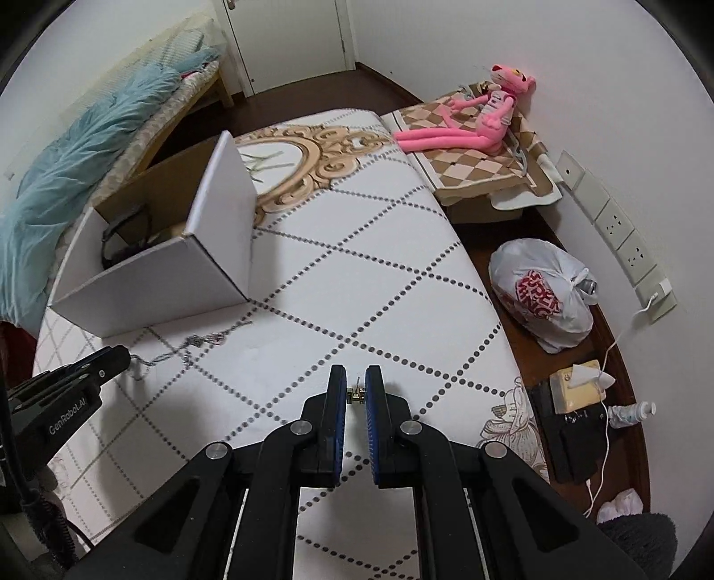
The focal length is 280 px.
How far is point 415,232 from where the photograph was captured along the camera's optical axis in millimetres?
184

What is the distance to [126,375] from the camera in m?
0.157

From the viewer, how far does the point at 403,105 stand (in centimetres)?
119.3

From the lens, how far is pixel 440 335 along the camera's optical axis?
14.8 cm

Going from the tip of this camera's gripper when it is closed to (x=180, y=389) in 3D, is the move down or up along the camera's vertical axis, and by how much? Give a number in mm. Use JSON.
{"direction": "down", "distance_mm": 20}

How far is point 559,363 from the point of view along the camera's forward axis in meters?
0.510

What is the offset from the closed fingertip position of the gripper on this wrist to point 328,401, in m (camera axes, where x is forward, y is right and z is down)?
(-0.037, -0.011, -0.002)

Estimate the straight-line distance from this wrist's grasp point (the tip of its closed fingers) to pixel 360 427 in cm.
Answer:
2.7

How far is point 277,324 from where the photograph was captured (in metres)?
0.163

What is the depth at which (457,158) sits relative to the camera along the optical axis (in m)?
0.567

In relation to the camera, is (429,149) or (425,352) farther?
(429,149)

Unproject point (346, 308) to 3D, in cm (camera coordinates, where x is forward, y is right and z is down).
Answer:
(16.3, -0.5, 0.3)

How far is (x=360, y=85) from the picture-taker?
142.2cm

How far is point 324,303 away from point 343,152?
16.9 cm

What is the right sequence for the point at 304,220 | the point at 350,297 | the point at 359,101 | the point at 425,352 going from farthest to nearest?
the point at 359,101
the point at 304,220
the point at 350,297
the point at 425,352

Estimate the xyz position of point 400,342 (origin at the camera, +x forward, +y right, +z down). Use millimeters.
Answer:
(149, 25, 21)

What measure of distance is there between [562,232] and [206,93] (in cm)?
246.0

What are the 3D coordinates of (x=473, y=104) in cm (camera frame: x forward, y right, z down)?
(57.4, 33.5, -56.4)

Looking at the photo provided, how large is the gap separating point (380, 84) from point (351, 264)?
6.173ft

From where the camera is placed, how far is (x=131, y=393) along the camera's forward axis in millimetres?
149

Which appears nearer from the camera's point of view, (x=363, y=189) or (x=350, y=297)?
(x=350, y=297)

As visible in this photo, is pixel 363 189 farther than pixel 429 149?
No

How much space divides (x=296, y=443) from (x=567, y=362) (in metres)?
0.691

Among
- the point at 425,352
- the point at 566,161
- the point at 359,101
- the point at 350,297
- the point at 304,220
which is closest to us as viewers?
the point at 425,352

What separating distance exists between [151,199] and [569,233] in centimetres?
82.5

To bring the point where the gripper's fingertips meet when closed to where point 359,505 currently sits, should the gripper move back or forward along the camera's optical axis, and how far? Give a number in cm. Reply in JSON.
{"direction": "back", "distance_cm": 1.9}

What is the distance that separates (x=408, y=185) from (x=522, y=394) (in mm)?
175
